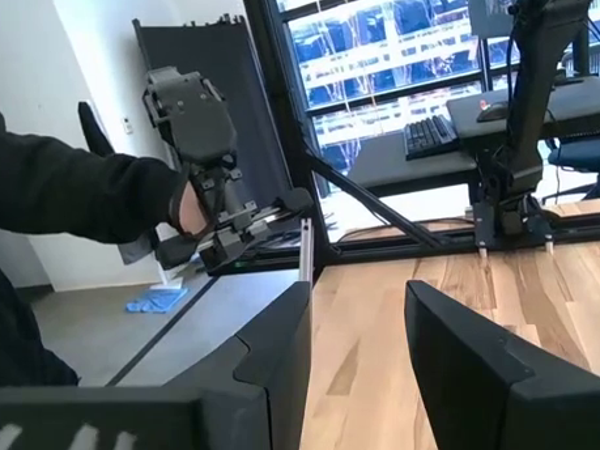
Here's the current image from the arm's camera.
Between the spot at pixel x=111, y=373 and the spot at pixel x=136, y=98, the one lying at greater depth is the spot at pixel x=136, y=98.
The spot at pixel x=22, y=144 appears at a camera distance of 0.52 m.
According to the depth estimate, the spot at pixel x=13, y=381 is 0.53 m from the camera.
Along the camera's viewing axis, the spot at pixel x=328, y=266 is 0.89 m out.
